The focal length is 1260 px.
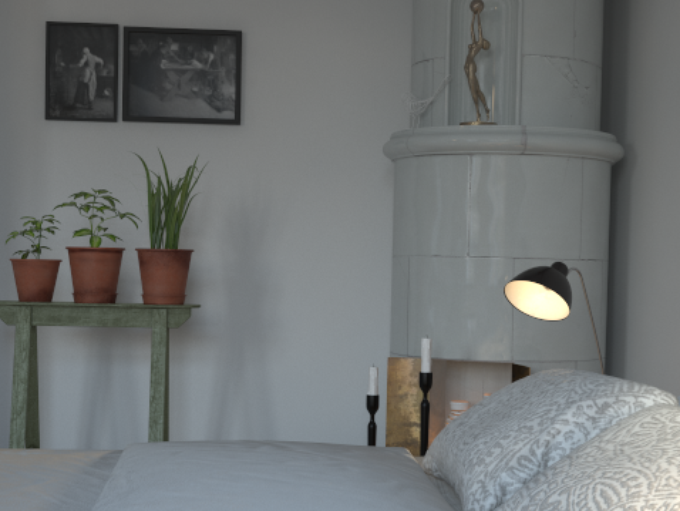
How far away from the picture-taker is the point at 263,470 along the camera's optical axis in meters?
1.81

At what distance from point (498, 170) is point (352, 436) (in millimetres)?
1255

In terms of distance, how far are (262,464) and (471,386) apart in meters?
2.28

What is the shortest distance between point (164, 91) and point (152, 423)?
4.07 feet

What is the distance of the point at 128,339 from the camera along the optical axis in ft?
14.8

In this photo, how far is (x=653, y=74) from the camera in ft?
12.9

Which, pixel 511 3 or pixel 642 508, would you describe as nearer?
pixel 642 508

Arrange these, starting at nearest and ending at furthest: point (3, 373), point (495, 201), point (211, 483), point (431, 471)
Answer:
point (211, 483), point (431, 471), point (495, 201), point (3, 373)

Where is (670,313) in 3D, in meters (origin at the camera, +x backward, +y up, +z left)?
(-3.69, -0.17, -0.97)

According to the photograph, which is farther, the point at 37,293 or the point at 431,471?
the point at 37,293

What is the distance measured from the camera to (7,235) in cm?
448

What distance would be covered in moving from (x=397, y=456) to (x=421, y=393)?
1.65 metres

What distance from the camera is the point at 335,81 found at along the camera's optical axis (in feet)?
15.0

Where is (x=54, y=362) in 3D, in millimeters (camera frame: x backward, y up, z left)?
(-4488, -380, 1014)

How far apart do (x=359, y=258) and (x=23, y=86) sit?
4.37ft

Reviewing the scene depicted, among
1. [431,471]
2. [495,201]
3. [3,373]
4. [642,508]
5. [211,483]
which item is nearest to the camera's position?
[642,508]

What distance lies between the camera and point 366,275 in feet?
15.0

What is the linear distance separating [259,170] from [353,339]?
696 millimetres

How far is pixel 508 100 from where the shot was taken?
3.95 meters

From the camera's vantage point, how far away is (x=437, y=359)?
3885 millimetres

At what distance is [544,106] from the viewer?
388 centimetres

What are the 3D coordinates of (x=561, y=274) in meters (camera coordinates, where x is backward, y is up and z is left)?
(-2.83, -0.04, -0.50)

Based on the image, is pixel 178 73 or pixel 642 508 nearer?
pixel 642 508
